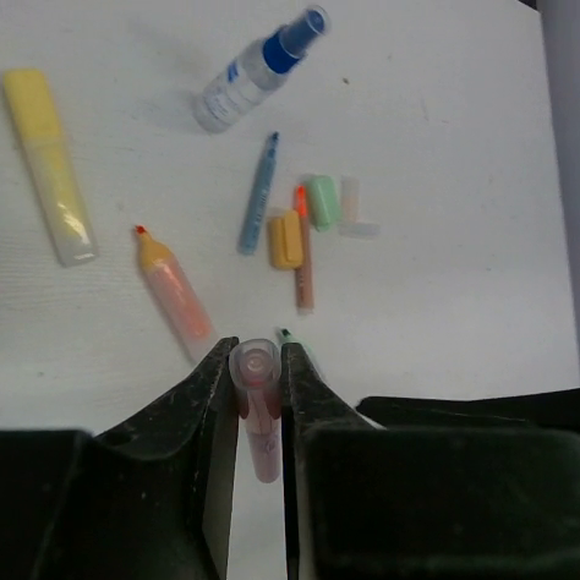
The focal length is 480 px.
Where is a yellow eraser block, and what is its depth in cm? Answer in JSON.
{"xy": [286, 256], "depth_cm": 37.6}
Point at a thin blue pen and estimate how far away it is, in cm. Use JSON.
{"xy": [257, 204], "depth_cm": 37.2}
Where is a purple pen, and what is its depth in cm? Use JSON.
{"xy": [255, 360], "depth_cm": 12.5}
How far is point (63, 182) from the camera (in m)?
0.290
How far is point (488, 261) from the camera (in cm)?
55.4
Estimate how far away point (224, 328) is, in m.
0.359
